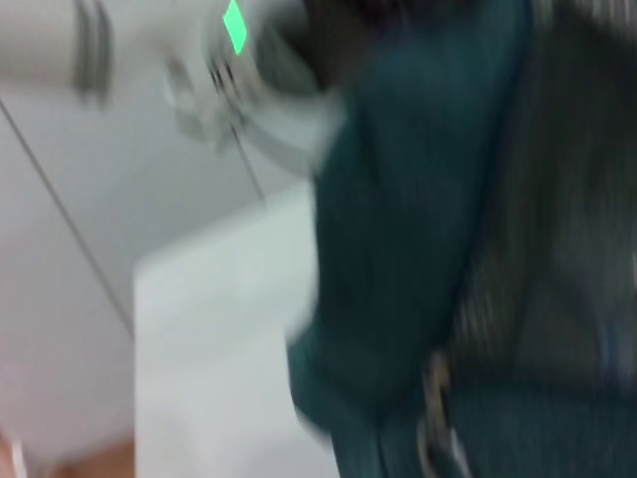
How much distance separates the camera from the spot at [180, 146]?
A: 161.3 cm
B: 297.6 cm
A
Measure the spot at [314, 455] to the spot at [546, 462], straight line.
A: 49.2 cm
B: 28.2 cm
B
The spot at [211, 425] and the spot at [81, 264]: distance?
A: 121.5 cm
B: 503.8 cm
C: 247.4 cm
A
How far does the camera sit from the spot at [0, 425]?
A: 97.2 cm
B: 180.1 cm
B
